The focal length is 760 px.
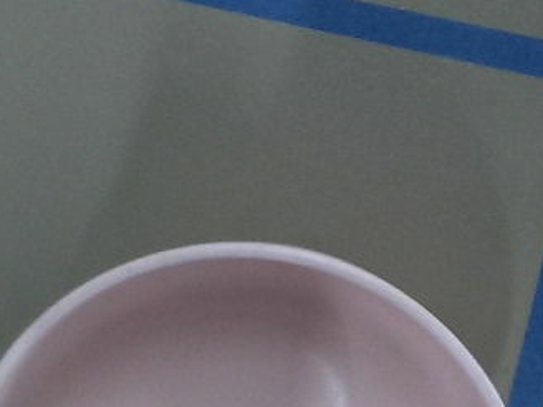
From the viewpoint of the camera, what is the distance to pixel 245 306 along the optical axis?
0.208m

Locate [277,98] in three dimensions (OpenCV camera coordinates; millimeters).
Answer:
(2, -29, 208)

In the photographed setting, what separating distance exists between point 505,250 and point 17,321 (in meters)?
0.139

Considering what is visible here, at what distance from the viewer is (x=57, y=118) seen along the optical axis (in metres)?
0.214

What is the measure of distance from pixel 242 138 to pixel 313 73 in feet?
0.087

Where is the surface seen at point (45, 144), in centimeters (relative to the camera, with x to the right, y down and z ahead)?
(-6.3, -1.7, 21.6)

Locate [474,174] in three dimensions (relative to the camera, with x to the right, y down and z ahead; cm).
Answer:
(5.5, -0.8, 20.6)

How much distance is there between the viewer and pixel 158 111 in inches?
8.32

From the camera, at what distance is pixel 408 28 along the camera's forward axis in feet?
0.660

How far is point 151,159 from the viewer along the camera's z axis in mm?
214

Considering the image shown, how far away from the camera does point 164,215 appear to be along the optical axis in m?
0.216

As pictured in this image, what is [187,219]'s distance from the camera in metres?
0.215

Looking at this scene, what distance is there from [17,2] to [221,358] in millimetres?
112

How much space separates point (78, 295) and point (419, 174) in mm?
93

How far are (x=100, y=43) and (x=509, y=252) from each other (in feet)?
0.413

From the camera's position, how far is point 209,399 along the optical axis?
0.704 ft

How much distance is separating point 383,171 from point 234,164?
41 millimetres

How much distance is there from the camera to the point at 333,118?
8.15 inches
